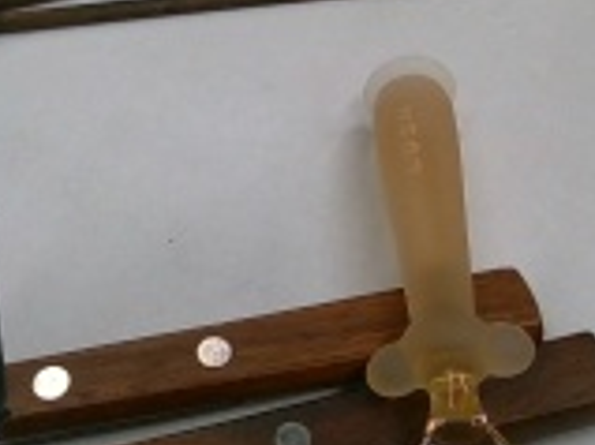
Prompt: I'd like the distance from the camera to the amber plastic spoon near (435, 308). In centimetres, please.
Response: 13.9 cm

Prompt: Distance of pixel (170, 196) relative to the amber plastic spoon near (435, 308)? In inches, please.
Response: 2.6 in

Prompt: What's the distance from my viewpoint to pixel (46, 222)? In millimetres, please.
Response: 169 mm

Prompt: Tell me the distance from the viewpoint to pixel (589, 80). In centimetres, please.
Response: 21.1 cm

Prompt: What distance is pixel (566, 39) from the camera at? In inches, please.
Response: 8.7 in

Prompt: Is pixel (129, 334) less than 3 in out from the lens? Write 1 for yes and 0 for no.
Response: 0

